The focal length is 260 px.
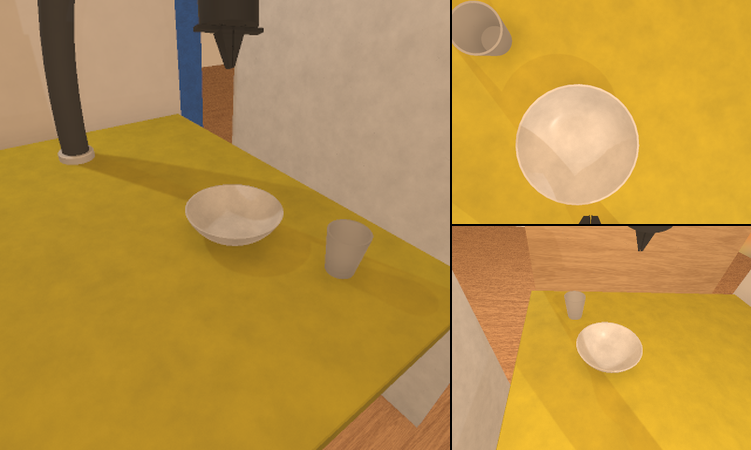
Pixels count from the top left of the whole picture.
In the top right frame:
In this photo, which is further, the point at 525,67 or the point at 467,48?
the point at 525,67

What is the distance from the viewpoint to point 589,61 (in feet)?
1.431

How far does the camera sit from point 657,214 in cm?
46.2

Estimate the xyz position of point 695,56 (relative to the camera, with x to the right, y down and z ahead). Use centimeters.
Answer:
(16.2, -9.4, 44.4)

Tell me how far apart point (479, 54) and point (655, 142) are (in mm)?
302

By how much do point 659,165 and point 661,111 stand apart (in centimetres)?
9.5

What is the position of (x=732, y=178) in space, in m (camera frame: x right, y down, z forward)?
(0.236, 0.119, 0.464)

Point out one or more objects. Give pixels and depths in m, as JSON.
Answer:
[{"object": "bowl", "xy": [577, 144], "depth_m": 0.441}, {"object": "cup", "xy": [478, 29], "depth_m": 0.408}]

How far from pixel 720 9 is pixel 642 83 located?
0.184m

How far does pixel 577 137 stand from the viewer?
1.445 ft

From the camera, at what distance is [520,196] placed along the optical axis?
44.7 centimetres

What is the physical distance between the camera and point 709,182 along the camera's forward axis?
462 millimetres

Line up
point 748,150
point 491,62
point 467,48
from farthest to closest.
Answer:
1. point 748,150
2. point 491,62
3. point 467,48

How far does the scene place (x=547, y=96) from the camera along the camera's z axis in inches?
15.42

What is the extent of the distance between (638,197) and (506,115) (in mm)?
263

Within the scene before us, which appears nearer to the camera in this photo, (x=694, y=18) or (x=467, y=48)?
(x=467, y=48)

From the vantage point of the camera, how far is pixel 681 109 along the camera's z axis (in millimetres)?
450

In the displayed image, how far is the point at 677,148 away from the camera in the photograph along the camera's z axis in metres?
0.455
